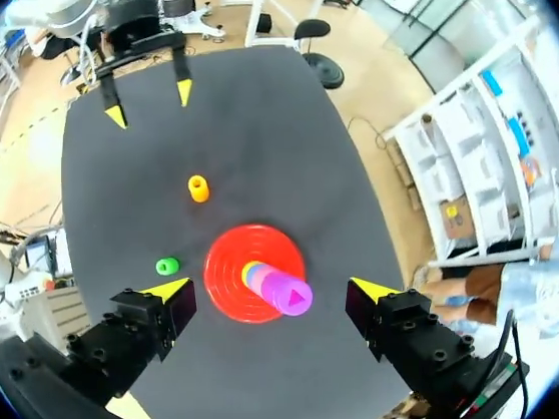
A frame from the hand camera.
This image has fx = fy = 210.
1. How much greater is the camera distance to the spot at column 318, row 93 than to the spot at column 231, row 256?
Around 0.14 meters
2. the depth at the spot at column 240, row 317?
Around 0.31 meters
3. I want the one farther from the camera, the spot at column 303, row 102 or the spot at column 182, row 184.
The spot at column 303, row 102
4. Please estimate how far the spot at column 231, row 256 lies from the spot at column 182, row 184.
Around 0.16 meters
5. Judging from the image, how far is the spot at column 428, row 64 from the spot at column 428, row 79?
Around 0.25 meters
